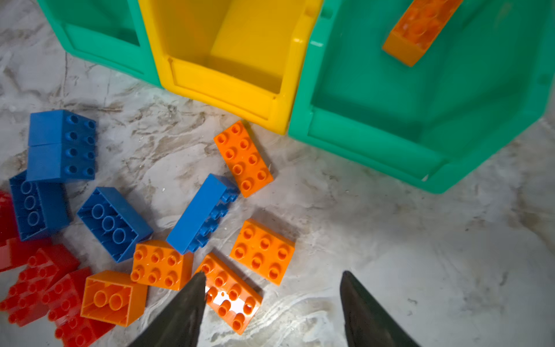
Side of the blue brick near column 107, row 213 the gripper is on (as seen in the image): right
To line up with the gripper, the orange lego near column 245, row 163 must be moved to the right in this image.
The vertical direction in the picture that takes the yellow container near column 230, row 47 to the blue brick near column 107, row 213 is down.
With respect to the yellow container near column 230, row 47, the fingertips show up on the right side of the frame.
